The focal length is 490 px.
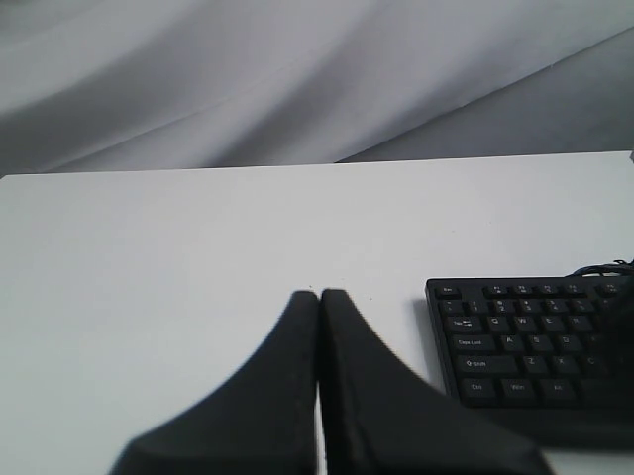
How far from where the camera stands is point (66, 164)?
2.515 ft

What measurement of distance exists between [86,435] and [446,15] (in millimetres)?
733

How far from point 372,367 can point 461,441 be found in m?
0.024

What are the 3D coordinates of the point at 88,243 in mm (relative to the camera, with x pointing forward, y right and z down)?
(478, -221, 28)

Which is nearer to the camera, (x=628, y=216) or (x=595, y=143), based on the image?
(x=628, y=216)

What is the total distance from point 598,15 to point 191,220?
0.749 meters

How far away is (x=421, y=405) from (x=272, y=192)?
1.654 ft

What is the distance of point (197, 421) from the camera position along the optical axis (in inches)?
2.48

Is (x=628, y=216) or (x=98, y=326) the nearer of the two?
(x=98, y=326)

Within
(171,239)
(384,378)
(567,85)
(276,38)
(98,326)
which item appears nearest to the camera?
(384,378)

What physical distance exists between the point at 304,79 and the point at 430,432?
2.511 ft

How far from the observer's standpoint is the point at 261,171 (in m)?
0.605

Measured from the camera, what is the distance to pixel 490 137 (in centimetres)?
91.4

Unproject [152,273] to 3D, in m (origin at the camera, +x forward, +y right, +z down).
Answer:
(0.444, -0.148, 0.053)

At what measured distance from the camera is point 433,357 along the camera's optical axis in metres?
0.373

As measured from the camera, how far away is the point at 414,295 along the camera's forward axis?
0.431 meters

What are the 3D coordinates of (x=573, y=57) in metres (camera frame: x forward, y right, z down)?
(0.845, 0.442, -0.271)

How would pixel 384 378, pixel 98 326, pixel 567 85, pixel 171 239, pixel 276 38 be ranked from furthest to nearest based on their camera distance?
1. pixel 567 85
2. pixel 276 38
3. pixel 171 239
4. pixel 98 326
5. pixel 384 378

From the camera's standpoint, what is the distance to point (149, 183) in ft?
1.890

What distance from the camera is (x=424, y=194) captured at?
0.569 m

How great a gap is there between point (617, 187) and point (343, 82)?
1.392 feet

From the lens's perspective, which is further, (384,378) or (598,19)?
(598,19)

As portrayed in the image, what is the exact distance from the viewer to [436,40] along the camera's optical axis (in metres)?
0.788
